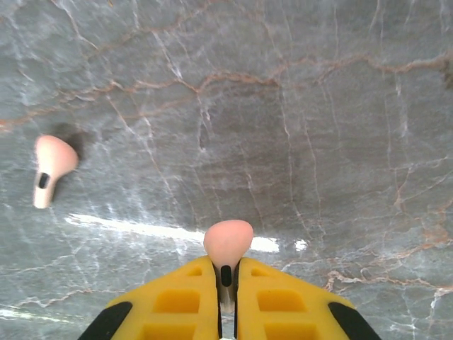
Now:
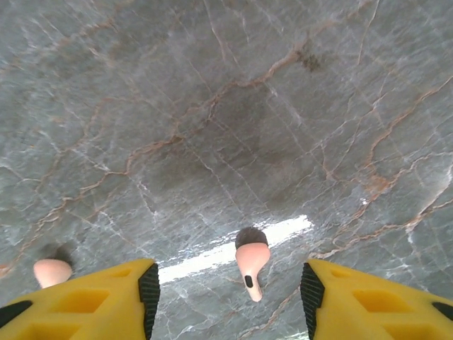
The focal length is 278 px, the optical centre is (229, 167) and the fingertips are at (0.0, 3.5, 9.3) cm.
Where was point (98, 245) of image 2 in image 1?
[120, 152]
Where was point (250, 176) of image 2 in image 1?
[323, 163]
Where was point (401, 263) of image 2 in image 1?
[411, 322]
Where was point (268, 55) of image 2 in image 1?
[416, 48]
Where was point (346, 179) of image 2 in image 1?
[411, 215]
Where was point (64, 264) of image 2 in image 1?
[74, 154]
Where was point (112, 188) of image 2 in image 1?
[173, 99]
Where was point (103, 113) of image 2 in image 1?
[211, 12]
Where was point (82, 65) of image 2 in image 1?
out of view
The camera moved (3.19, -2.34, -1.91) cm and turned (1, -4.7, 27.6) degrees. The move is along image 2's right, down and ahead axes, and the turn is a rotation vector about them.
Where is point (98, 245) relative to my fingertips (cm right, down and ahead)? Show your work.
Match in image 1: (120, 152)
Lens distortion: small
With the camera's turn undone = (120, 152) rotated by (-1, 4.7, -27.6) degrees = (151, 203)
Shift in x = 151 - 98 = 53 px
Pixels from centre = 151 - 229 = -78 px
Depth = (focal length * move right - pixels from centre * move ahead) / shift = (278 * 3.19 - (-78) * (-1.91)) / 53 = (886.82 - 148.98) / 53 = 737.84 / 53 = 13.9 cm
Right of the camera = (x - centre x) * depth / focal length = (98 - 229) * 13.9 / 278 = -6.6 cm
Down from the camera = (y - centre y) * depth / focal length = (245 - 167) * 13.9 / 278 = 3.9 cm
From the fingertips = (right, down, depth) - fingertips = (-6.6, 3.9, 13.9) - (0.0, 3.5, 9.3) = (-6.6, 0.4, 4.6) cm
Between the fingers? no
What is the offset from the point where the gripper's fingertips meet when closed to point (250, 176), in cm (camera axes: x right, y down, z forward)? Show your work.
Match in image 1: (323, 163)
Lens distortion: small
With the camera's turn undone = (323, 163) rotated by (-1, 4.7, -27.6) degrees = (336, 118)
Shift in x = 336 - 250 = 86 px
Pixels from centre = 336 - 229 = 107 px
Depth = (focal length * move right - pixels from centre * move ahead) / shift = (278 * 3.19 - 107 * (-1.91)) / 86 = (886.82 - (-204.37)) / 86 = 1091.19 / 86 = 12.7 cm
Right of the camera = (x - centre x) * depth / focal length = (250 - 229) * 12.7 / 278 = 1.0 cm
Down from the camera = (y - centre y) * depth / focal length = (176 - 167) * 12.7 / 278 = 0.4 cm
From the fingertips = (right, down, depth) - fingertips = (1.0, 0.4, 12.7) - (0.0, 3.5, 9.3) = (1.0, -3.1, 3.4) cm
Between the fingers? no
